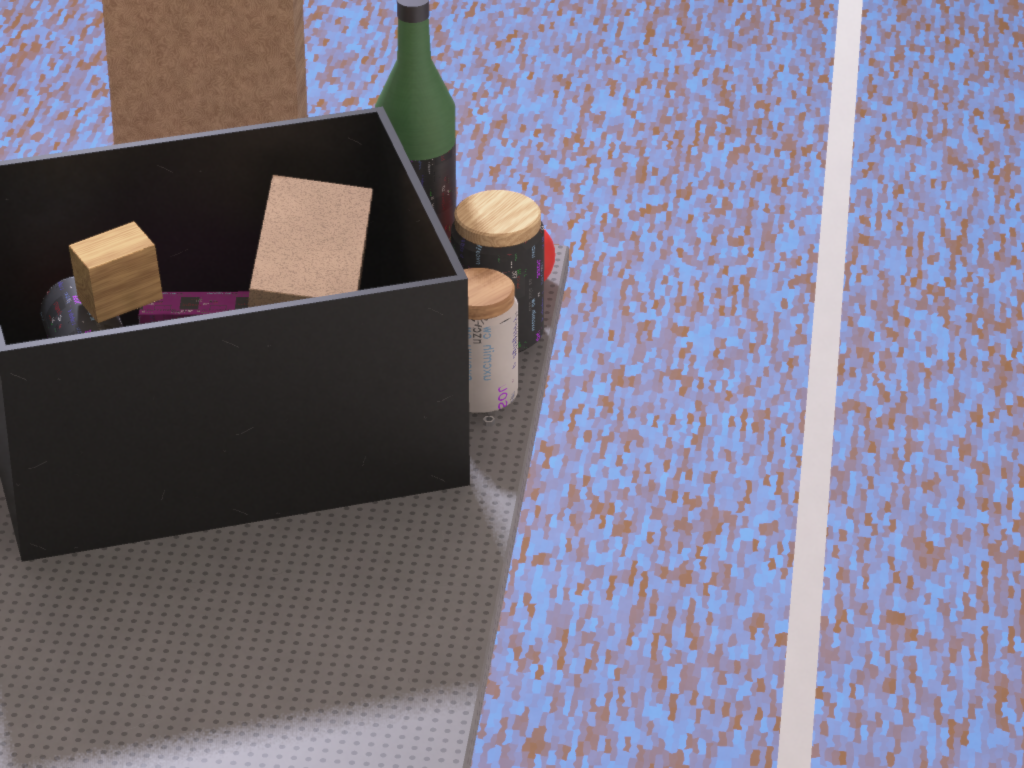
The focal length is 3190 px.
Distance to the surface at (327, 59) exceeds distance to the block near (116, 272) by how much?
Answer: That's about 2.57 metres.
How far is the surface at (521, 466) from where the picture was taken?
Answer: 2.86 metres or so.
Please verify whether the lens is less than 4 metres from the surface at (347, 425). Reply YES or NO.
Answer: YES
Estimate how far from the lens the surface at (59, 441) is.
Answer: It's 2.69 metres away.
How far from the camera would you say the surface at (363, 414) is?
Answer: Around 2.76 metres.
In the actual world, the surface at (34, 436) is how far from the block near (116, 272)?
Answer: The distance is about 0.17 metres.
